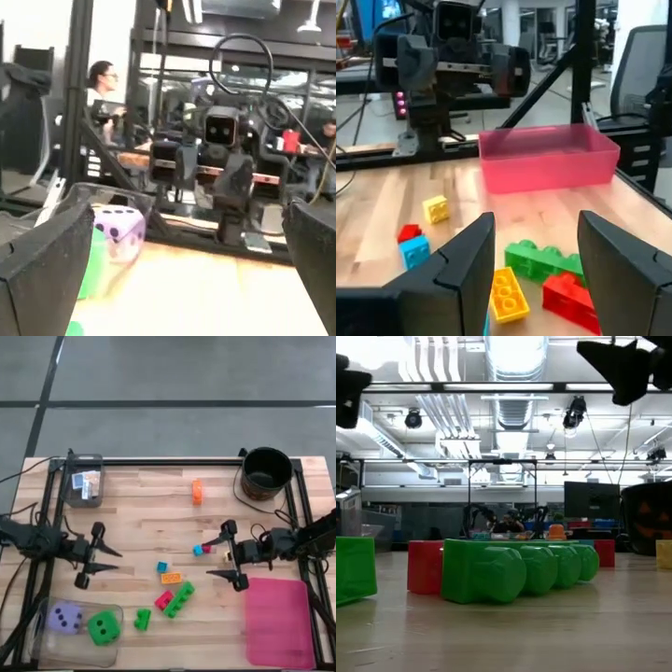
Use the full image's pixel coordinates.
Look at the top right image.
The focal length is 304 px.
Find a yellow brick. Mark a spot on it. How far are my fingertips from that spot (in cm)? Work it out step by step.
Where the fingertips would meet: pixel (539, 223), depth ≈ 11.0 cm
Yellow brick: pixel (436, 209), depth ≈ 45.4 cm
Ahead = object depth - fingertip depth = 45.4 - 11.0 = 34.4 cm
Right of the fingertips ≈ -12.3 cm
Down from the fingertips ≈ 3.9 cm
Total distance = √(ahead² + right² + down²) = √(34.4² + (-12.3)² + 3.9²) = 36.7 cm
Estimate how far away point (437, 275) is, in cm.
6.2
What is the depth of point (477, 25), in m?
0.382
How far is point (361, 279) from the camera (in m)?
0.355
